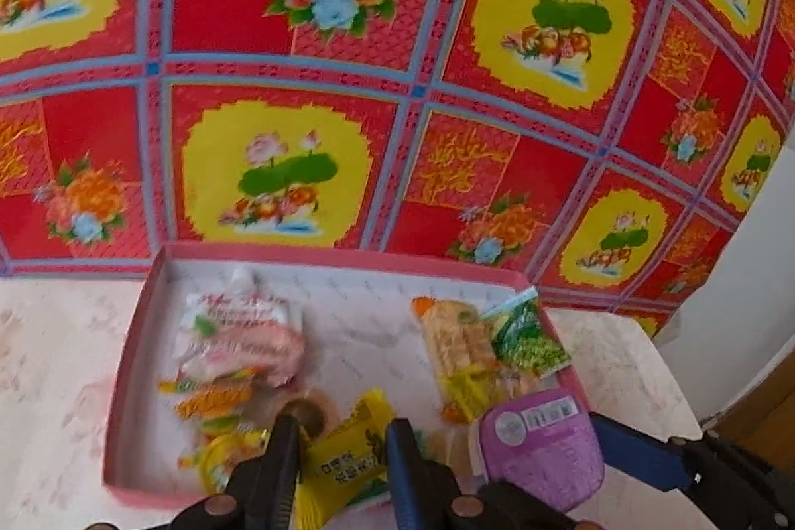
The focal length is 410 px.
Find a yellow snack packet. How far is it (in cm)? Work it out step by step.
Position in the image: (338, 465)
Edges: (320, 439), (365, 487)
Apparent size = sqrt((365 - 320)^2 + (487 - 439)^2) = 66 px
Actual size ≈ 2.1 cm
Depth = focal length * actual size / apparent size = 410 * 2.1 / 66 = 13.0 cm
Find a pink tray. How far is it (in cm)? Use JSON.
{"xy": [360, 327], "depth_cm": 27.8}
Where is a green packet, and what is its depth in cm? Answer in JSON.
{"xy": [522, 345], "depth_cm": 25.8}
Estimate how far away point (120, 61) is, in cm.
16.0
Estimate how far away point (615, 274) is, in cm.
32.9
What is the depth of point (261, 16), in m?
0.159
